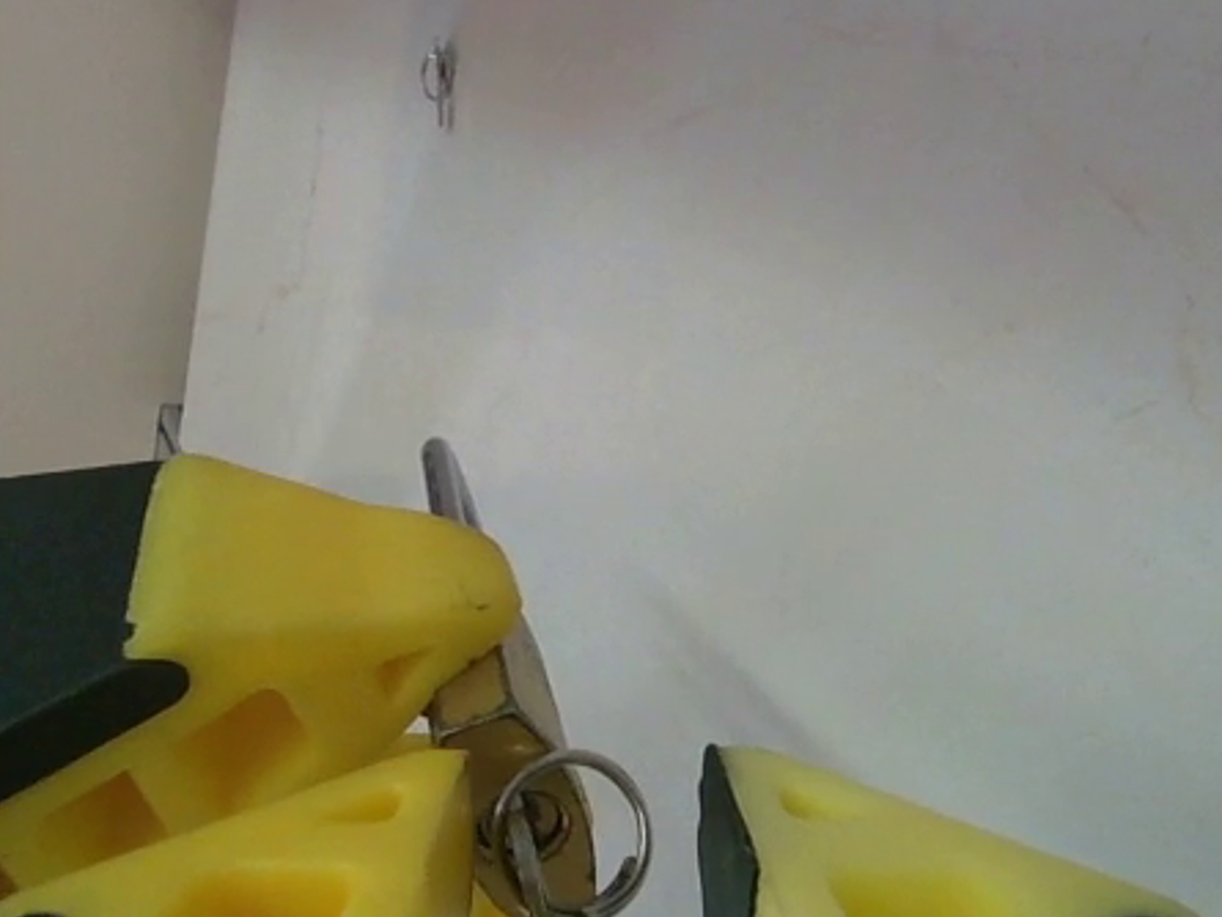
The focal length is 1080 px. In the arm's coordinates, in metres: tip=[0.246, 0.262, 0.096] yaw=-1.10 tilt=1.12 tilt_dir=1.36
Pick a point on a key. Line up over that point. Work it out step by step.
Key: pixel (531, 855)
Going straight down, the gripper lands at: (1154, 728)
Error right in the image ≈ -0.014 m
Error up in the image ≈ -0.008 m
Image right, in the arm's axes = (cos(yaw), sin(yaw)) = (cos(-1.10), sin(-1.10)) = (0.454, -0.891)
Image up, in the arm's axes = (-sin(yaw), cos(yaw)) = (0.891, 0.454)
Move = error right * image right + error up * image up = -0.014 * (0.454, -0.891) + (-0.008) * (0.891, 0.454) = (-0.013, 0.009) m
New position = tip + move = (0.246, 0.262) + (-0.013, 0.009) = (0.233, 0.271) m
Distance to move = sqrt((-0.013)^2 + 0.009^2) = 0.016 m
Already lined up (within 0.02 m)? 0.016 < 0.02, so yes
